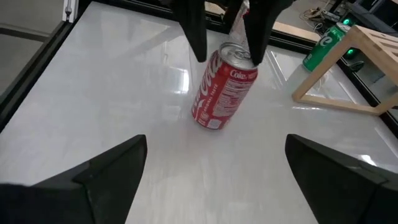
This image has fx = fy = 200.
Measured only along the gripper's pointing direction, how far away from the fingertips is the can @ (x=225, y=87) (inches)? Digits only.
6.0
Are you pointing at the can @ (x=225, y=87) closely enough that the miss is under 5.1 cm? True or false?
True.
